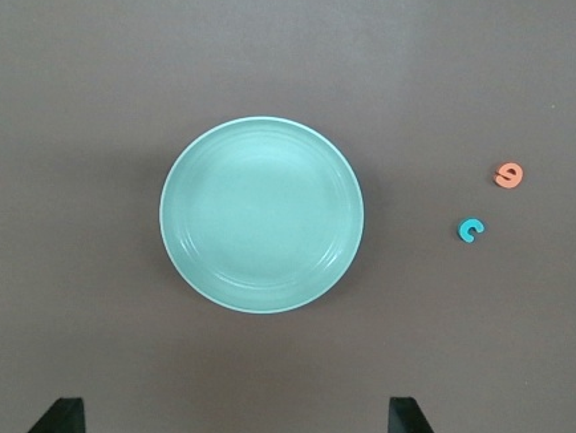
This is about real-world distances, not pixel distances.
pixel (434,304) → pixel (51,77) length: 0.451 metres
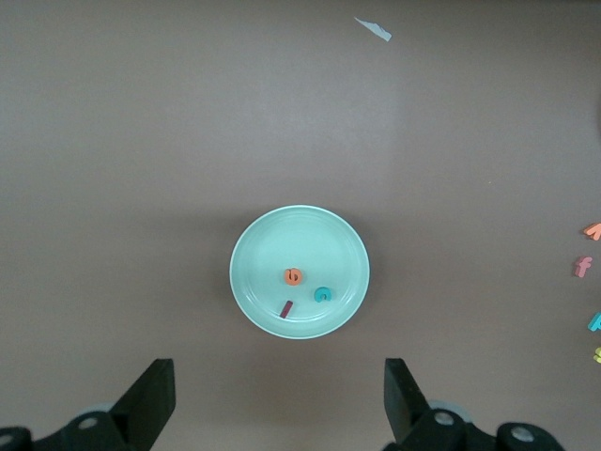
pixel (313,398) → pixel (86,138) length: 0.511 metres
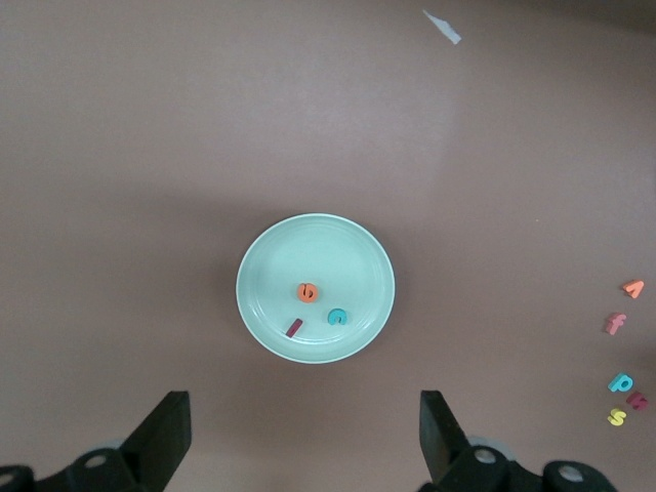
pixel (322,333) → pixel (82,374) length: 0.325 metres
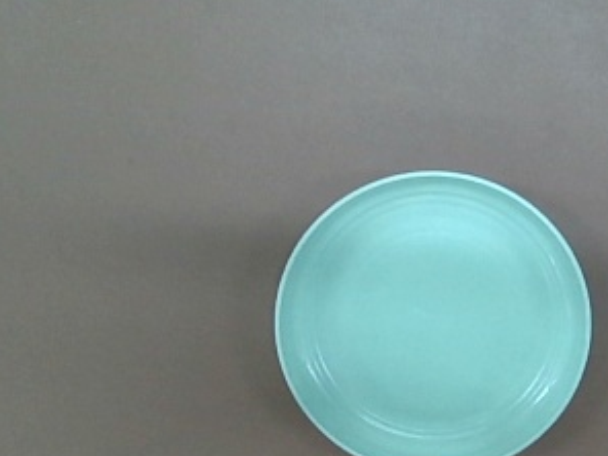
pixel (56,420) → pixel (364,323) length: 0.223 metres
